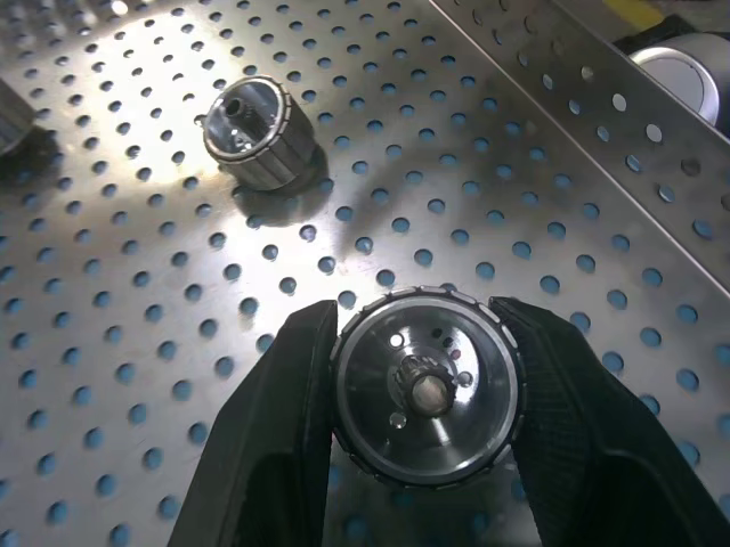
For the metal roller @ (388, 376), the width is 4 centimetres.
